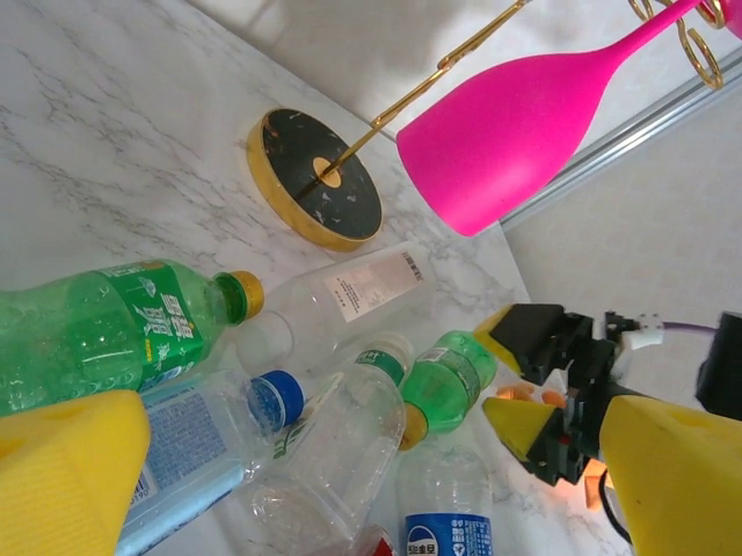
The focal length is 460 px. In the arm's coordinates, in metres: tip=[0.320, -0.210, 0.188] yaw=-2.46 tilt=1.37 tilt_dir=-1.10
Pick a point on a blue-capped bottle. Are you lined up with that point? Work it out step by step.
Blue-capped bottle: pixel (197, 434)
Where the gripper would land if lowered straight down: (128, 525)
Error right in the image ~ 0.014 m
Error up in the image ~ 0.038 m
Image right, in the arm's axes = (cos(yaw), sin(yaw)) = (cos(-2.46), sin(-2.46)) = (-0.777, -0.630)
Image up, in the arm's axes = (-sin(yaw), cos(yaw)) = (0.630, -0.777)
Move = error right * image right + error up * image up = 0.014 * (-0.777, -0.630) + 0.038 * (0.630, -0.777) = (0.013, -0.038) m
Target = tip + move = (0.320, -0.210) + (0.013, -0.038) = (0.333, -0.248) m
Length of the move = sqrt(0.013**2 + (-0.038)**2) = 0.040 m
Lined up (within 0.02 m)? 0.040 >= 0.02, so no
